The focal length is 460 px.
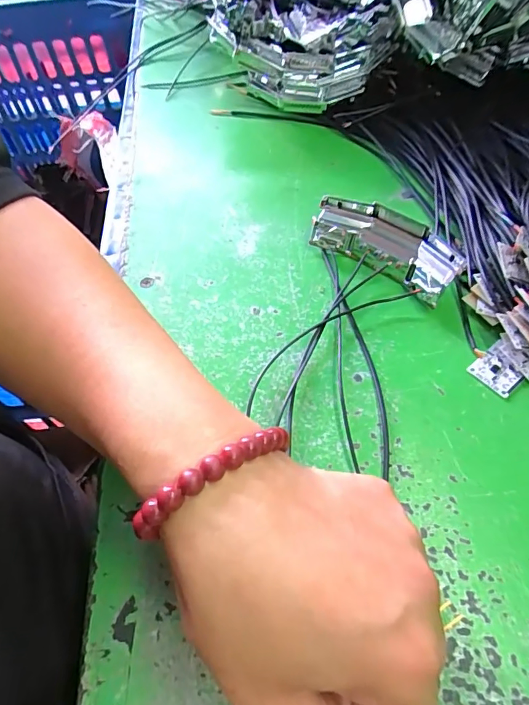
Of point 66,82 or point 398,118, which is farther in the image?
point 66,82

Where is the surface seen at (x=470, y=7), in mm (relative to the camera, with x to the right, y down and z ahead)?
(143, -240, 321)

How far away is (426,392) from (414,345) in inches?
1.25

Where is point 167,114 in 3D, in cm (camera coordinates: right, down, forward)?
(-9.1, -22.3, 43.3)

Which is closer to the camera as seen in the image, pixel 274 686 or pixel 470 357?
pixel 274 686

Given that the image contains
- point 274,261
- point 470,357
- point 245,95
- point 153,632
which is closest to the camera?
point 153,632

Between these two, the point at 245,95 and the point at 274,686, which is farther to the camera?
the point at 245,95

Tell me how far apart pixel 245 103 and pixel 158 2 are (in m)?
0.289

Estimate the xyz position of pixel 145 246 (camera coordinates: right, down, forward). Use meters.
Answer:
(-0.086, -0.076, 0.332)

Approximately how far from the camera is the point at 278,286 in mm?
302

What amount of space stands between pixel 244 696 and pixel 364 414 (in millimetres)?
143

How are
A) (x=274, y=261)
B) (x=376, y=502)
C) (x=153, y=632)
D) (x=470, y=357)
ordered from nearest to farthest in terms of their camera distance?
(x=376, y=502), (x=153, y=632), (x=470, y=357), (x=274, y=261)

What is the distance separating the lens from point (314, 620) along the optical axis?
13.0 cm

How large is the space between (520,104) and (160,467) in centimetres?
37.4

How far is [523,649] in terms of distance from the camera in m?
0.186

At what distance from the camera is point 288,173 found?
36.9 cm

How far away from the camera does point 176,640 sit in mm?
193

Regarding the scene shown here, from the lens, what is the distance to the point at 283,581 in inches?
5.23

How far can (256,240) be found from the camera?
331mm

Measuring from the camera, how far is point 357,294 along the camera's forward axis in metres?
0.293

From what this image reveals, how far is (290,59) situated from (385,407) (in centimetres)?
31.0

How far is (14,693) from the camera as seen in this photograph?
21.1cm

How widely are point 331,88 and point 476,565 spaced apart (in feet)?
1.213
